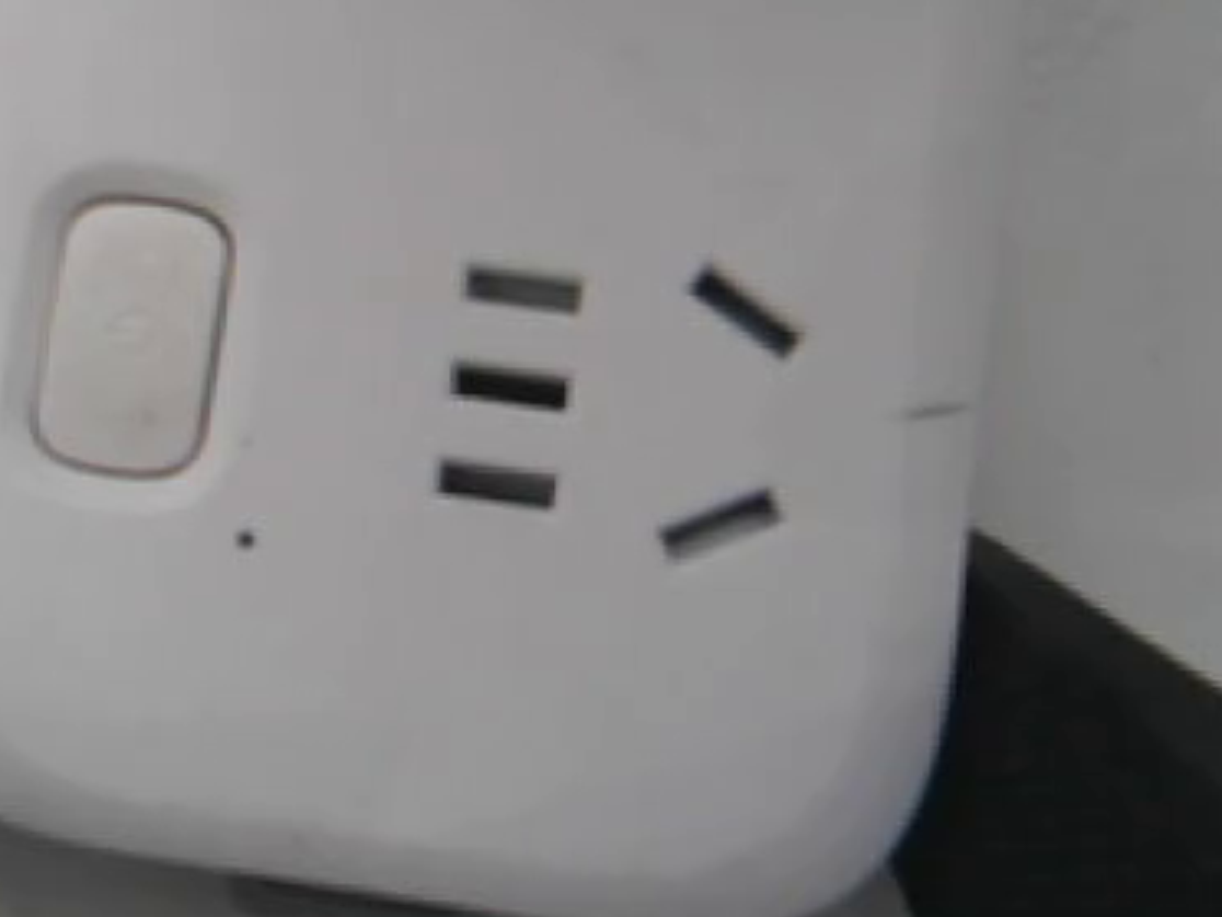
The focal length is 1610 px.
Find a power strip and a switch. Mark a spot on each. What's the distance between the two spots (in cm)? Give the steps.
Power strip: pixel (431, 422), depth ≈ 9.8 cm
Switch: pixel (146, 264), depth ≈ 10.0 cm
Gap in the image plane ≈ 2.0 cm
Depth gap = 10.0 − 9.8 = 0.2 cm
Total distance = √(gap in the image plane² + depth gap²) = √(2.0² + 0.2²) = 2.0 cm
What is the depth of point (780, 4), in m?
0.102
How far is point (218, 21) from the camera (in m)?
0.103
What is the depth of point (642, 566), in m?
0.096
